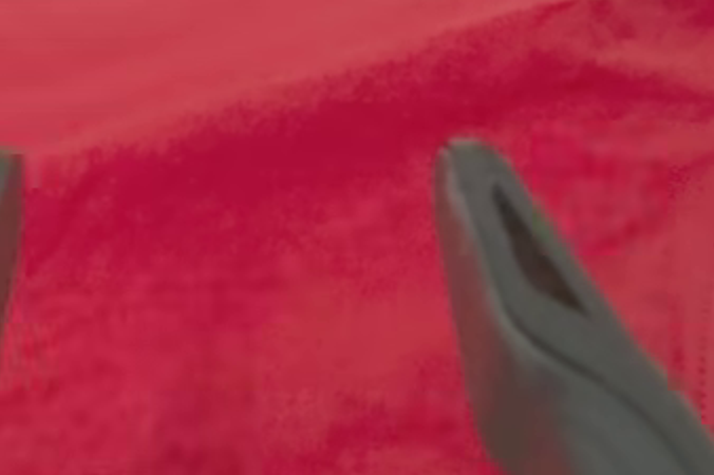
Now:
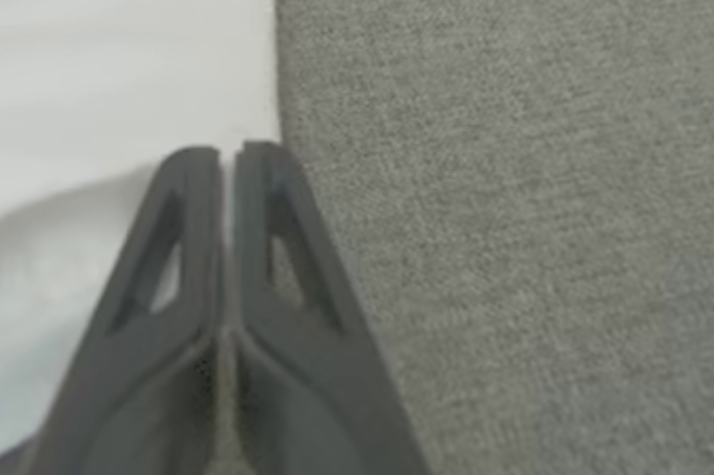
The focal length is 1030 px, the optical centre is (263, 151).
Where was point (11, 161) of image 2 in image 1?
out of view
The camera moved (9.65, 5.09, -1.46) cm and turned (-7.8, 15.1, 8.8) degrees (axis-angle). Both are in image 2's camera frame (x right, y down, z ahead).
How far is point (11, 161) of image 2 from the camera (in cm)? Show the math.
Match in image 1: out of view, so can't triangulate
Estimated depth ≈ 14.4 cm
